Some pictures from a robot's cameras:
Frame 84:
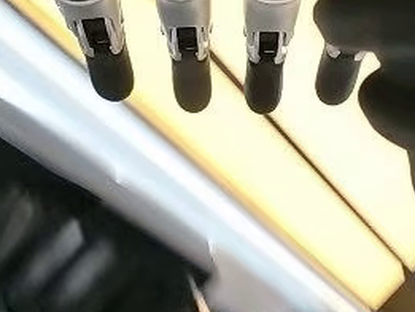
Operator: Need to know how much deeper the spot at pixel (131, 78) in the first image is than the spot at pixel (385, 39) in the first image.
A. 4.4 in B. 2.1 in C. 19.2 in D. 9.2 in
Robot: A
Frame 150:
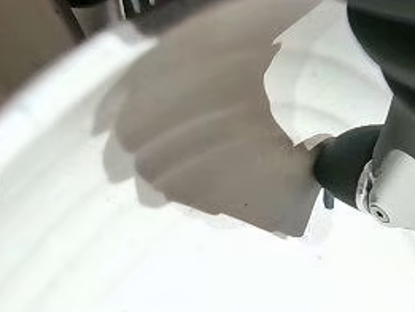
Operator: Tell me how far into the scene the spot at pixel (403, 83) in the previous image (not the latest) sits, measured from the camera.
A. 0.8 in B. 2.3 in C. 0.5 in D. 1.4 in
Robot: B
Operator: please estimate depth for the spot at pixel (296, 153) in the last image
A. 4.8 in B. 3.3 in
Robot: A
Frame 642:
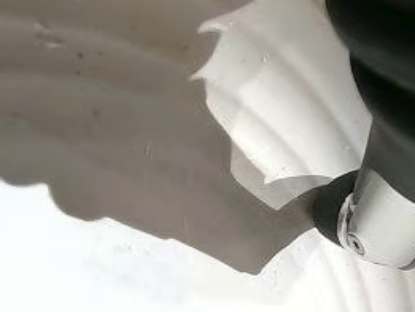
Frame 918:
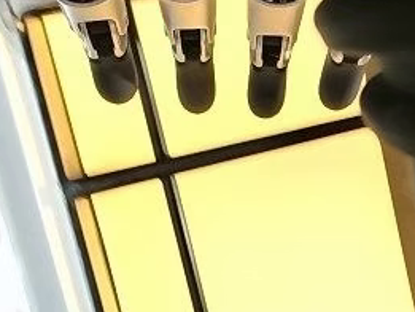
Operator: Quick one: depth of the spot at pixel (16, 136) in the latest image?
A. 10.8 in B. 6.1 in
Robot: B
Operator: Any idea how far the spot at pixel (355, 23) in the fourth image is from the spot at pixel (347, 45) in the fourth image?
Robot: 0.2 in
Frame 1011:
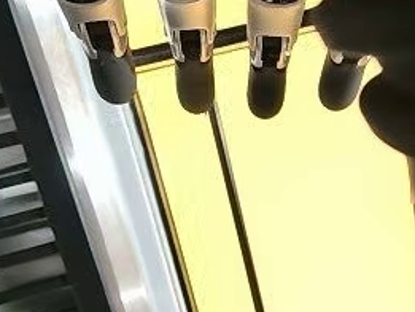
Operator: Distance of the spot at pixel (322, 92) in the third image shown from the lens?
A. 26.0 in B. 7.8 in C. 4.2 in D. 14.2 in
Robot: C
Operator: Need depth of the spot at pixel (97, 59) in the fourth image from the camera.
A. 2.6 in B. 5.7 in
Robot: B
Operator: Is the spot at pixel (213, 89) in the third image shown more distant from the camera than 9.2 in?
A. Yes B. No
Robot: B
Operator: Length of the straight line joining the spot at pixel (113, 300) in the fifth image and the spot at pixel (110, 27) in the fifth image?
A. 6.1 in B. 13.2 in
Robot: A
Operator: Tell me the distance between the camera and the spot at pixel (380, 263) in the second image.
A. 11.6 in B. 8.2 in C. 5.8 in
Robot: C
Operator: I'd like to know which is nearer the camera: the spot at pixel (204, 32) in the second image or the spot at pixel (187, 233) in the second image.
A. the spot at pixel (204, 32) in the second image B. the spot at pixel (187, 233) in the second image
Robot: A
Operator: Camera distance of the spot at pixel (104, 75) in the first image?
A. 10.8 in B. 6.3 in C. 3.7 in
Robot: B
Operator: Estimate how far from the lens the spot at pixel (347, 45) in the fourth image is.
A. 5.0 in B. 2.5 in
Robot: B
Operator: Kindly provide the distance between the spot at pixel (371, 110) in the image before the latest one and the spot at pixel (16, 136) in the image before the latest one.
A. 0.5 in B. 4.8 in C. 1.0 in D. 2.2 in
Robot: B
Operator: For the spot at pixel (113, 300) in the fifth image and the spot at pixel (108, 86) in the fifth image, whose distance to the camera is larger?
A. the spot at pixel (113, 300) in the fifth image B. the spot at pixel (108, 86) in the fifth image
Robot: A
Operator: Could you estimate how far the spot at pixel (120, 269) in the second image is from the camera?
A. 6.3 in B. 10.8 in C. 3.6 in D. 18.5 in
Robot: C
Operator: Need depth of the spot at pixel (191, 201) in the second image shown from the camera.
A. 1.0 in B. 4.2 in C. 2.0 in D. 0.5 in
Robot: B
